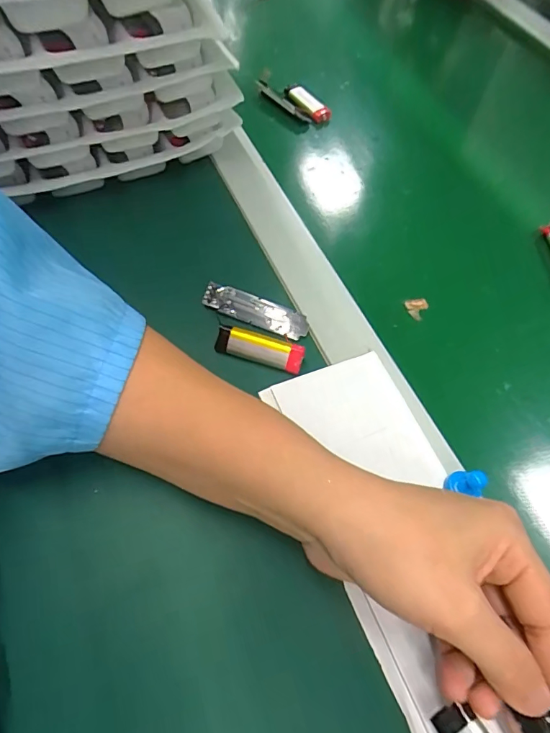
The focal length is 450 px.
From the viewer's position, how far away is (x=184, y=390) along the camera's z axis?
7.83 inches

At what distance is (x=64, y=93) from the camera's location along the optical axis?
0.921ft

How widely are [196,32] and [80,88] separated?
0.080 meters

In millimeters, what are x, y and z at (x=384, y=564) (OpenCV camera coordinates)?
(40, 73, 164)

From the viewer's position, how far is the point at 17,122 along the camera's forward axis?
0.917 feet

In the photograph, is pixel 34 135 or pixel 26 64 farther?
pixel 34 135

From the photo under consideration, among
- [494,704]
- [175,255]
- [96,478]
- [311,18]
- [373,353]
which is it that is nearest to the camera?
[494,704]

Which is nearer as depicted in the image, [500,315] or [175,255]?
[175,255]

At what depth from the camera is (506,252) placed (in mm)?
1009

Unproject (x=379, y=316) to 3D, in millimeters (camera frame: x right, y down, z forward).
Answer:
(287, -138, 1238)

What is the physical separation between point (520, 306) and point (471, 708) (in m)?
1.056

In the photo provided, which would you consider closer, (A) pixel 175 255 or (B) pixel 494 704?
(B) pixel 494 704

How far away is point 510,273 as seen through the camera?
1025 millimetres

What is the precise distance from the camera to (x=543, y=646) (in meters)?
0.176

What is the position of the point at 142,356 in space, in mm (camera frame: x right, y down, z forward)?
(-60, -4, 202)

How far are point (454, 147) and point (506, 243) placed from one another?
268mm

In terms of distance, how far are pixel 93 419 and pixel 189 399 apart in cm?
4.4

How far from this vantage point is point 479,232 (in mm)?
1000

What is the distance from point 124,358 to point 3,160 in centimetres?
19.6

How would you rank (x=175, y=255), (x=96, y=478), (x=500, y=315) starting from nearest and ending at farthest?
(x=96, y=478) → (x=175, y=255) → (x=500, y=315)

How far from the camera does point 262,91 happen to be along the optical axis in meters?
0.425

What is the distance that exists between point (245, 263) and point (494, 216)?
2.322 feet

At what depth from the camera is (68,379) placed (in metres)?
0.190
